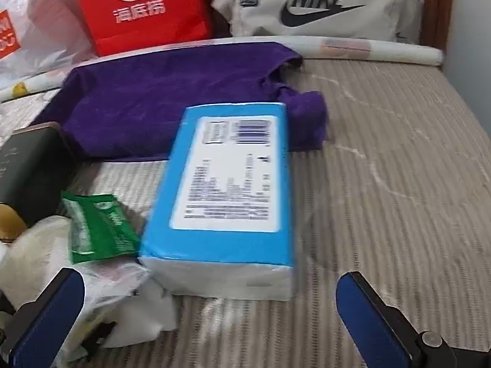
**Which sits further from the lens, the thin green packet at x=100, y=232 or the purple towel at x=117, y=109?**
The purple towel is deeper.

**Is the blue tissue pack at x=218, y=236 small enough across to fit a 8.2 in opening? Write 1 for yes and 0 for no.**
1

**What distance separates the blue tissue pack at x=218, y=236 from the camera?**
Close to 17.2 cm.

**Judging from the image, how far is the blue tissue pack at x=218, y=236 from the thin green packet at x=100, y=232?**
I'd say 9.5 cm.

